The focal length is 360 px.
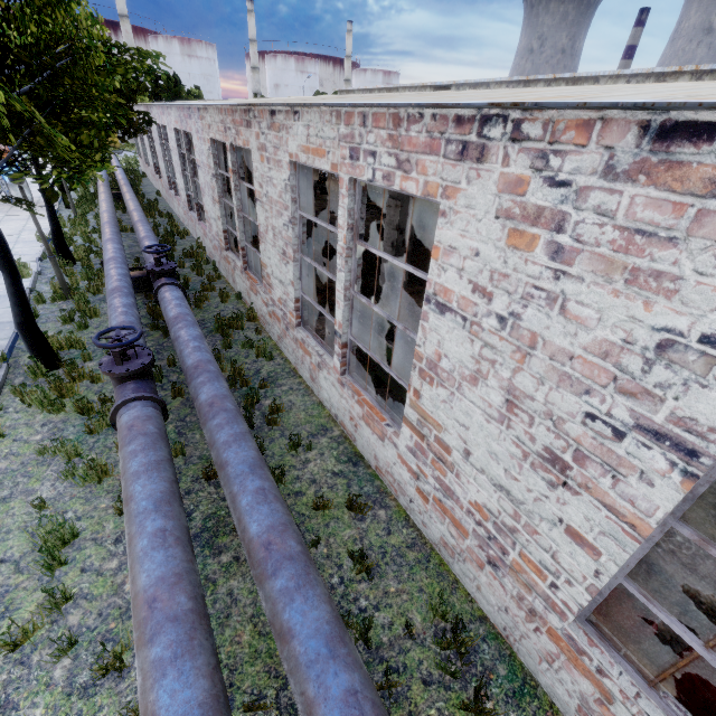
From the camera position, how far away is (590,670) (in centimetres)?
319

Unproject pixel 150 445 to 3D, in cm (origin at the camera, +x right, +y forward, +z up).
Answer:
(-263, 453, -111)

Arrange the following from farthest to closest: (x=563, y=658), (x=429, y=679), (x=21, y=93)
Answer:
(x=21, y=93), (x=429, y=679), (x=563, y=658)

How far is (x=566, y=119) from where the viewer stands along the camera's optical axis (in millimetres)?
2299

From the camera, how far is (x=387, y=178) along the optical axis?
155 inches

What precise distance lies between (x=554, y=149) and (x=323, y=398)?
18.7 feet

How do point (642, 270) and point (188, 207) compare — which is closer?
point (642, 270)

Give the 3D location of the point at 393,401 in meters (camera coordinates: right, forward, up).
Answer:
(0.73, 7.41, -0.89)

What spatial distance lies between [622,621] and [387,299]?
767 cm

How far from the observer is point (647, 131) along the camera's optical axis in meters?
1.98

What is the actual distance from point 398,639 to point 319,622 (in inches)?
62.5

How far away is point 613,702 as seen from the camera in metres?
3.06

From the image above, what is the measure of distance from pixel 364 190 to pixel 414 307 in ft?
22.4

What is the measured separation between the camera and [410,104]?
3041 millimetres

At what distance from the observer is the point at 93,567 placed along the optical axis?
176 inches

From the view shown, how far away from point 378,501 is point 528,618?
237 centimetres

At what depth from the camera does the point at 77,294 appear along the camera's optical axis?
10.1m

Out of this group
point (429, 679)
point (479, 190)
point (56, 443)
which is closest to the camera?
point (479, 190)

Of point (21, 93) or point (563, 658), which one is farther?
point (21, 93)

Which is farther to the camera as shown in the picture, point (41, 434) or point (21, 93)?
point (41, 434)

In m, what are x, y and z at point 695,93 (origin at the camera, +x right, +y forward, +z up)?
(2.16, 2.29, 1.69)

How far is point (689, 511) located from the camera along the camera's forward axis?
560cm

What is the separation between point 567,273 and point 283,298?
6220 millimetres
